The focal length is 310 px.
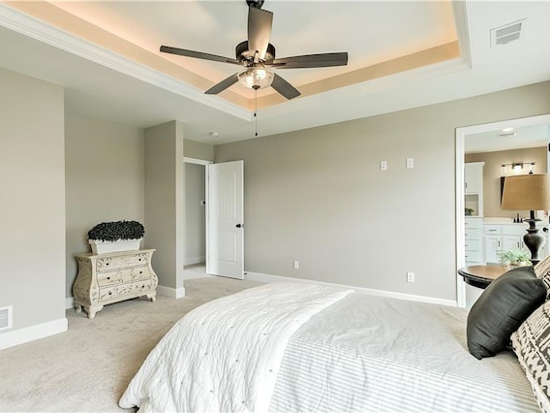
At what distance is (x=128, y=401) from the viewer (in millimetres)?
1744

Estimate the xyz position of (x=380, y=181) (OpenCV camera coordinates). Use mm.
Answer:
(1368, -322, 4040)

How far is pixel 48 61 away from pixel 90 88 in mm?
549

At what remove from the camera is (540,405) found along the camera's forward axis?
2.86ft

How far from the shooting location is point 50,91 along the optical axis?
2.97 metres

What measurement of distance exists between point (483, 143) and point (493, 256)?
2046mm

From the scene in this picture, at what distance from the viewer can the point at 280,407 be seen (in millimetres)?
1303

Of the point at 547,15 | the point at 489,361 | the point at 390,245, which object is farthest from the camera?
the point at 390,245

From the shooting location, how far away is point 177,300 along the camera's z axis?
4.07 metres

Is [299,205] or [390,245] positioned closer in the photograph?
[390,245]

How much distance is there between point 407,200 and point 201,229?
4780 mm

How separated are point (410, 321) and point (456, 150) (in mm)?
2681

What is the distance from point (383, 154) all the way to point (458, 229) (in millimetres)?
1247

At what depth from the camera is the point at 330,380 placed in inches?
48.5

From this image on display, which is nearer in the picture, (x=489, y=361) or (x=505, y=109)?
(x=489, y=361)

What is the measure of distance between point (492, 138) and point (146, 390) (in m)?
5.96

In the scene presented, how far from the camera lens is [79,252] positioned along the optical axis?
3.86 meters

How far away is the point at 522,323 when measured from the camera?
1.17m

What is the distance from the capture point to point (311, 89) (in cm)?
385

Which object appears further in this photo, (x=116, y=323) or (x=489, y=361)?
(x=116, y=323)

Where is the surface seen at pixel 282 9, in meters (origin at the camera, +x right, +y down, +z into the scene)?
(0.06, -1.56, 2.45)

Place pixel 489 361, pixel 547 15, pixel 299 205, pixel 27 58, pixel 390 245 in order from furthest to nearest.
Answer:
pixel 299 205
pixel 390 245
pixel 27 58
pixel 547 15
pixel 489 361

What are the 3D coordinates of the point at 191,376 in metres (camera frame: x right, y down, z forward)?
(-0.41, 0.83, 1.51)
